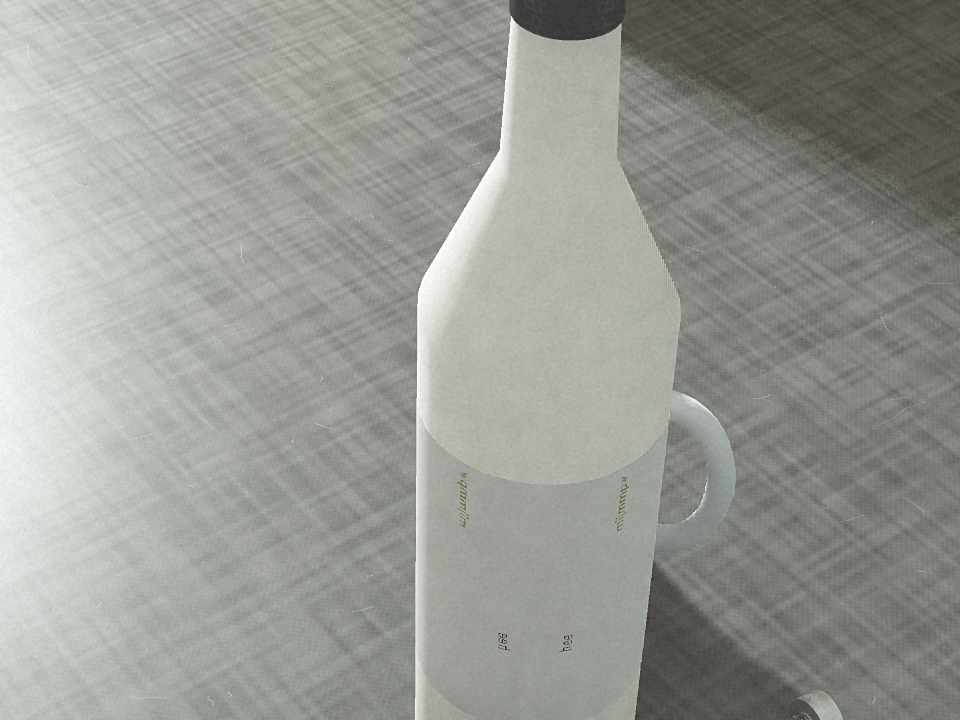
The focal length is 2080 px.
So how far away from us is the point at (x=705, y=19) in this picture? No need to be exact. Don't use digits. one hundred seven centimetres
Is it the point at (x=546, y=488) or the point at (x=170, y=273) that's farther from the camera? the point at (x=170, y=273)
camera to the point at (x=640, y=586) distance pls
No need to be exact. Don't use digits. sixty-five centimetres
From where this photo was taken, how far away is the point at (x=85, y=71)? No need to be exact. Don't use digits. one hundred two centimetres
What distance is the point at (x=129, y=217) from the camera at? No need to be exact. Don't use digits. ninety-three centimetres
